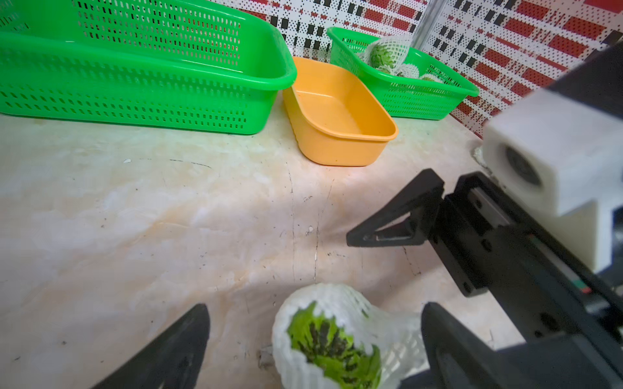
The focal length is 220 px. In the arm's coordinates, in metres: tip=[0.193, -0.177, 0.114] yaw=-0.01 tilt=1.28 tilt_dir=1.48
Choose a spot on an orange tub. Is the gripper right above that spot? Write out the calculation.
Orange tub: pixel (351, 111)
Going straight down, the gripper lands at: (290, 348)
Error right in the picture: about 0.103 m
Error up in the picture: about 0.407 m
Picture right, in the arm's axes = (cos(yaw), sin(yaw)) = (cos(-0.01), sin(-0.01)) = (1.000, -0.010)
Picture up, in the arm's axes = (-sin(yaw), cos(yaw)) = (0.010, 1.000)
Move = error right * picture right + error up * picture up = 0.103 * (1.000, -0.010) + 0.407 * (0.010, 1.000) = (0.107, 0.406) m
New position = tip + move = (0.193, -0.177) + (0.107, 0.406) = (0.300, 0.229) m
Length of the move = sqrt(0.107^2 + 0.406^2) = 0.420 m
Lined up (within 0.02 m)? 0.420 >= 0.02, so no
